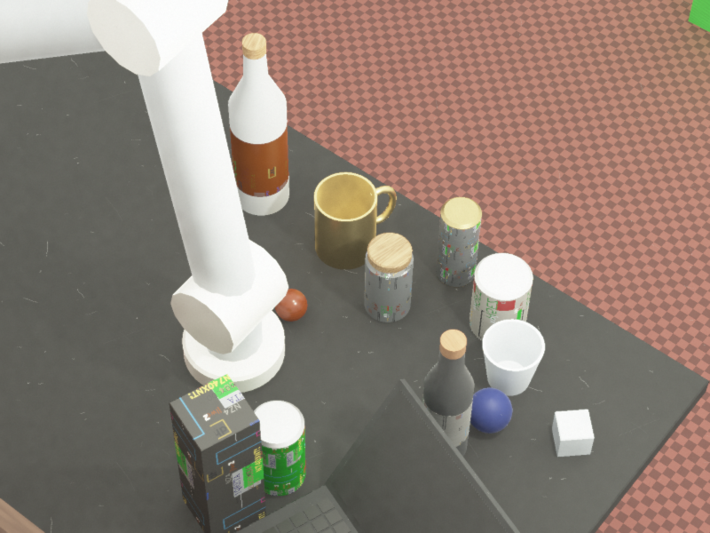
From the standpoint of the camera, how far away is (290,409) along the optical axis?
79.02 inches

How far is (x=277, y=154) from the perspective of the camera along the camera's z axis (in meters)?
2.251

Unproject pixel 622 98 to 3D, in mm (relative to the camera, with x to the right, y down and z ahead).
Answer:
(591, -372, 3739)

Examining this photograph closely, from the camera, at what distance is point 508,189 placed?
357.9cm

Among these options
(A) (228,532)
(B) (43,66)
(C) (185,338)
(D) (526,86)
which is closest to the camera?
(A) (228,532)

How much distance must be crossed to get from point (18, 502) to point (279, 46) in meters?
1.938

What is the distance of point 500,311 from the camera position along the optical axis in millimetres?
2147

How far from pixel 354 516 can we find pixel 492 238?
1.532m

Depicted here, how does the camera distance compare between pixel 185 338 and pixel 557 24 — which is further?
pixel 557 24

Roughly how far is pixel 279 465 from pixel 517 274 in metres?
0.397

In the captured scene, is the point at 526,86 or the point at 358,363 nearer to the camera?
the point at 358,363

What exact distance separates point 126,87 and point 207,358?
1.712 feet

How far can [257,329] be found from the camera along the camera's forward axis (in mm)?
2131

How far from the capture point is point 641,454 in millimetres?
2117

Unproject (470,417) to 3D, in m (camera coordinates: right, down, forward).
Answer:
(0.144, 0.187, 2.107)

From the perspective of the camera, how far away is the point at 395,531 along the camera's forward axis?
1991 millimetres

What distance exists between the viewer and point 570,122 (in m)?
3.695
